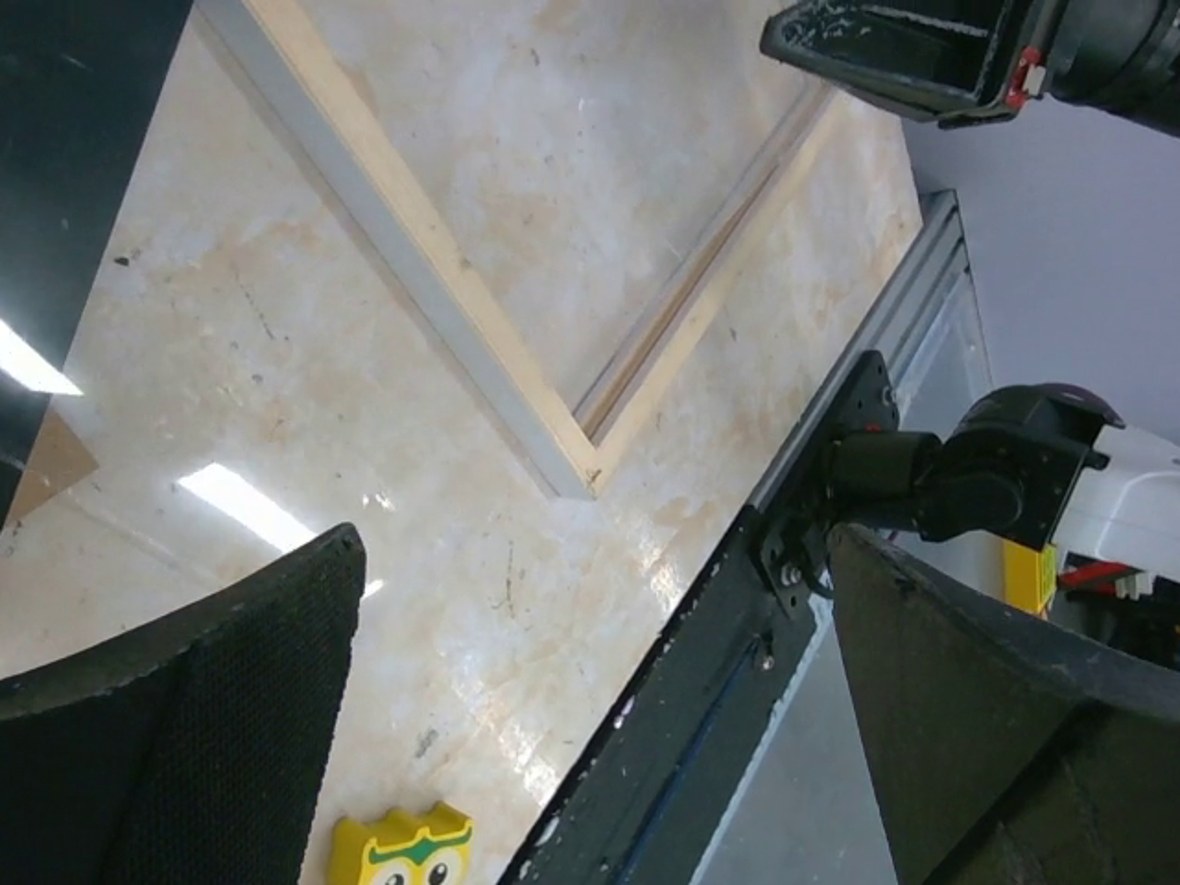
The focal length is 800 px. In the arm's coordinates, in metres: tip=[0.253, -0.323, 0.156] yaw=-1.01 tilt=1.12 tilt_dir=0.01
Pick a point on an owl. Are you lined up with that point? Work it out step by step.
Owl: pixel (408, 849)
Where the gripper would land if lowered straight down: (260, 505)
Gap right in the picture ≈ 0.047 m
Gap up in the picture ≈ -0.119 m
Picture right, in the arm's axes = (cos(yaw), sin(yaw)) = (cos(-1.01), sin(-1.01)) = (0.532, -0.847)
Picture up, in the arm's axes = (-sin(yaw), cos(yaw)) = (0.847, 0.532)
Move = gap right × picture right + gap up × picture up = 0.047 × (0.532, -0.847) + (-0.119) × (0.847, 0.532) = (-0.076, -0.103) m
Target = tip + move = (0.253, -0.323) + (-0.076, -0.103) = (0.177, -0.426) m
Distance to move = √((-0.076)² + (-0.103)²) = 0.128 m
Lined up (within 0.02 m)? 0.128 ≥ 0.02, so no
